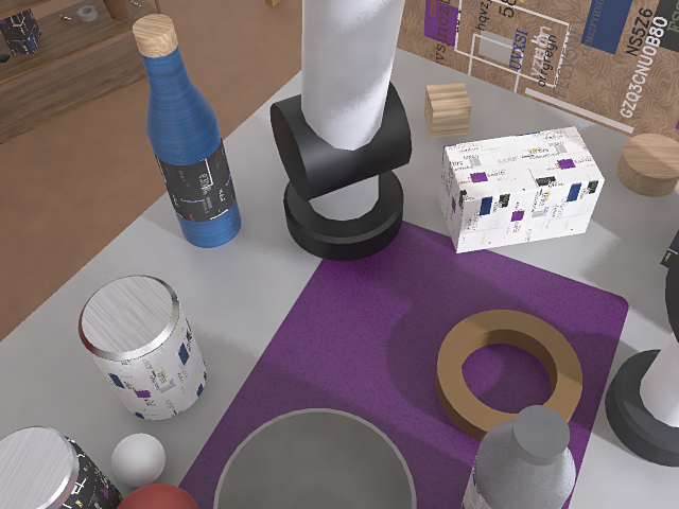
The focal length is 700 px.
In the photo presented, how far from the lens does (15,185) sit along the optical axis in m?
2.000

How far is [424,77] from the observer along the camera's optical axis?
2.703ft

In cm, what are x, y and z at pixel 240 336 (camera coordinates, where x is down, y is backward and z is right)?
(7.3, -62.1, -8.8)

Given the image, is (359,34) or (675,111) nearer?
(359,34)

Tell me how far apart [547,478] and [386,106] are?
31.9cm

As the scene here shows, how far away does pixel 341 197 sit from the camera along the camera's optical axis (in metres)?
0.625

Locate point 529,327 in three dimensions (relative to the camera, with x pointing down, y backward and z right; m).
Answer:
(0.061, -0.586, 0.160)

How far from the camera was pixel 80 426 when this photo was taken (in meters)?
0.575

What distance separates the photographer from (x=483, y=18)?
94.8cm

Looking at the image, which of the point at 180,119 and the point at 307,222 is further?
the point at 307,222

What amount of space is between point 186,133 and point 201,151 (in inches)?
0.90

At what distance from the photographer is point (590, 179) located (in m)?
0.614

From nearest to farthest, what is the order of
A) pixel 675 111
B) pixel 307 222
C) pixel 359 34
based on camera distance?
pixel 359 34, pixel 307 222, pixel 675 111

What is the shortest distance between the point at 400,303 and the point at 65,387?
301mm

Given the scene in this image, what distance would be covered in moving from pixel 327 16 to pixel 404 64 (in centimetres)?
41.9

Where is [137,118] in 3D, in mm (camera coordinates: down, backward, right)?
(-420, -2151, -623)

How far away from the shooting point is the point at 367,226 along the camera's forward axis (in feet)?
2.117

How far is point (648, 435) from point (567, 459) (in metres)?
0.148

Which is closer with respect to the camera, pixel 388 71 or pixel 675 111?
pixel 388 71

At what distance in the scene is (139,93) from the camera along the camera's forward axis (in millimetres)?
2221

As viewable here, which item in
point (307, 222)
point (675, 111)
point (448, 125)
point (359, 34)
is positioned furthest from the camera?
point (675, 111)

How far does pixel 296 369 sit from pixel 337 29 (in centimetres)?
28.9

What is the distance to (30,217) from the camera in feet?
6.303
